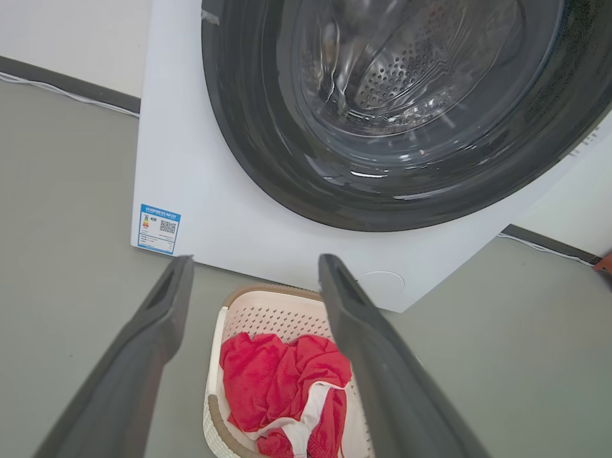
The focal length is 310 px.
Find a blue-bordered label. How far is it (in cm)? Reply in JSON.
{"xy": [157, 226], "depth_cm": 62.7}
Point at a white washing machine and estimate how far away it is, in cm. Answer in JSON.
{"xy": [362, 123], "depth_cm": 46.9}
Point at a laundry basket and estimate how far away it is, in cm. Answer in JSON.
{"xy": [277, 309], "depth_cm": 54.3}
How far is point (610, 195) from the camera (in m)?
1.14
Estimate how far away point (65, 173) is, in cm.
72.6
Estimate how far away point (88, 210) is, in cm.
68.0
